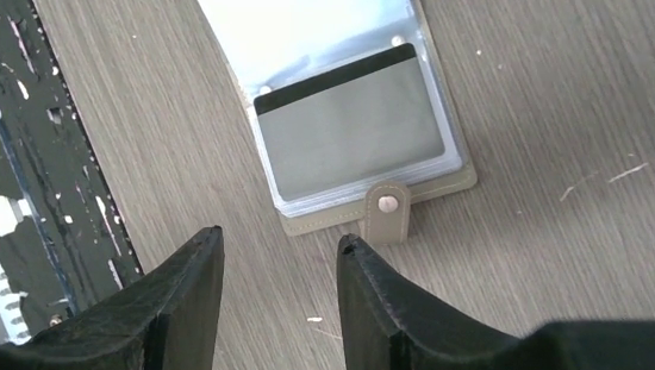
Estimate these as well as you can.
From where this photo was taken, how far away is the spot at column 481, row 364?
around 1.8 inches
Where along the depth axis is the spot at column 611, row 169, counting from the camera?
around 9.5 inches
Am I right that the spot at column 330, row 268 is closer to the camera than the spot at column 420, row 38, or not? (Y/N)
N
